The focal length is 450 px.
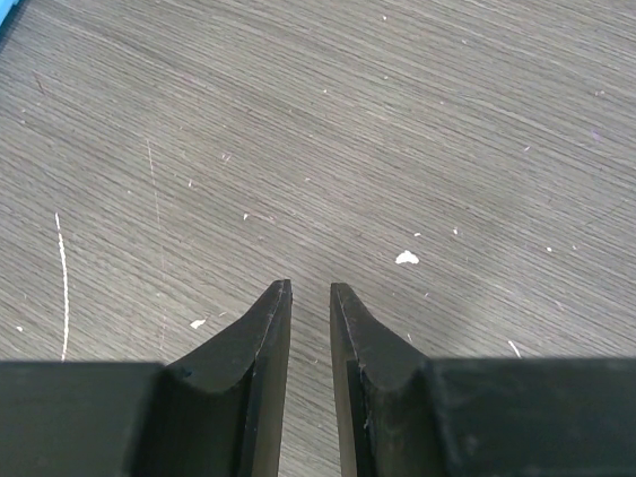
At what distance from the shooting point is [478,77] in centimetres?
22.9

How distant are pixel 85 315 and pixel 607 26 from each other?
30.7cm

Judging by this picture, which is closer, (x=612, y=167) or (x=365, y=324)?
(x=365, y=324)

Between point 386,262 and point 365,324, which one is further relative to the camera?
point 386,262

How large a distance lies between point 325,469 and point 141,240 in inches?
5.62

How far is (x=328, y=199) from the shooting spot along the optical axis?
0.223 metres

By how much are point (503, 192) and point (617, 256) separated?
0.197 ft

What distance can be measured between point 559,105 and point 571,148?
0.023 metres

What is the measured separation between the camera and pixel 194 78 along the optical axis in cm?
24.1

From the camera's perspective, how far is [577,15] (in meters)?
0.232

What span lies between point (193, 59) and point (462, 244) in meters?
0.174

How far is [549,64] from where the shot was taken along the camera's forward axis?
228 millimetres

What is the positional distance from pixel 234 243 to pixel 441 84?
13.5 cm

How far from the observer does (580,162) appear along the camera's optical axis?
0.218 metres

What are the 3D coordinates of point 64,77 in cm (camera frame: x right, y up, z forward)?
(-14.2, 9.1, 24.7)

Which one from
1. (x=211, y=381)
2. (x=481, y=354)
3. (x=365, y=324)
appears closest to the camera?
(x=211, y=381)

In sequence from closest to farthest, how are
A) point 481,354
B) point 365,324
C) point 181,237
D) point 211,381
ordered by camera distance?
point 211,381, point 365,324, point 481,354, point 181,237

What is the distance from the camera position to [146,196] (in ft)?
0.757

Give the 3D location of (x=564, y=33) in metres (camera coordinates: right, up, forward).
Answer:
(0.129, 0.107, 0.230)

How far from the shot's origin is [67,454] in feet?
0.100

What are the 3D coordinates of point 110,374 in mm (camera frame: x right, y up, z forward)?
(-16, -11, 34)

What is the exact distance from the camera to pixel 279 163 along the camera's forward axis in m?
0.229
